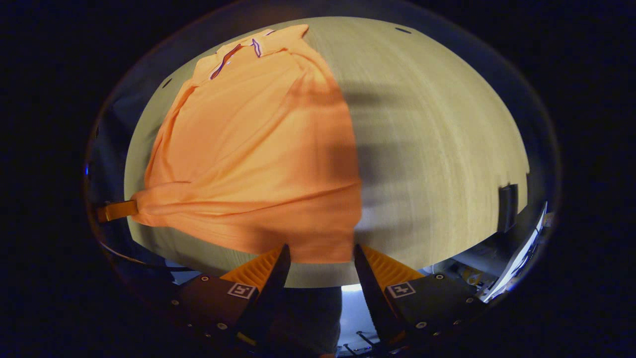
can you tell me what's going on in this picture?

a fisheye view shows a two-fingered gripper at the edge of a light wood-look table with a rumpled piece of orange fabric, likely a shirt, lying on it.

What's the spatial distance between the point at column 267, row 166 and the point at column 392, row 117? Give it in metres.

0.143 m.

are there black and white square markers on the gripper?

yes, one on each side

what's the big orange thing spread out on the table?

it looks like an orange piece of clothing, probably a shirt.

Is the shirt at column 248, row 154 more distant from the camera than 0.1 m?

Yes.

Judging from the image, how far is the point at column 430, row 162 from the shirt at column 248, row 154? Give it in metres.

0.189 m.

